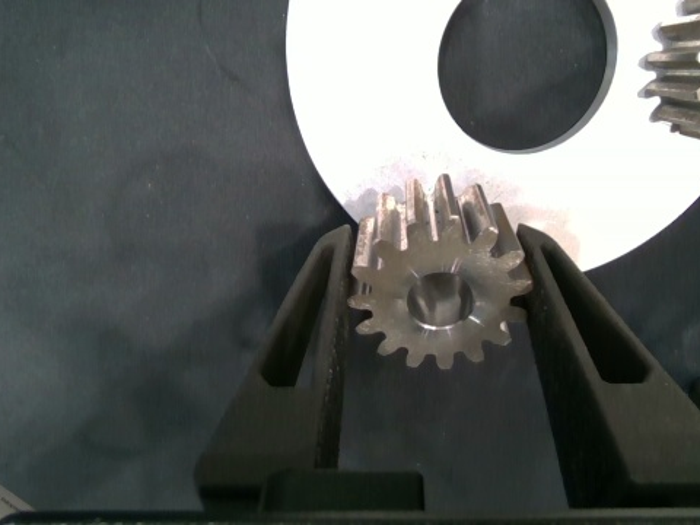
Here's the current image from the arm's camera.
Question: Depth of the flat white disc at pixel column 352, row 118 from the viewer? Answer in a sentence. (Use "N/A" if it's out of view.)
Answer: The depth is 14.4 centimetres.

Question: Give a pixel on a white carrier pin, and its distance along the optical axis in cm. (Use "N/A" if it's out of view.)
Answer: N/A

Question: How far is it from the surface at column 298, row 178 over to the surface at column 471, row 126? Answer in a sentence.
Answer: It comes to 5.8 centimetres.

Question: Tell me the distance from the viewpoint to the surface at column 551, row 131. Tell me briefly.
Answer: Estimated at 14.1 centimetres.

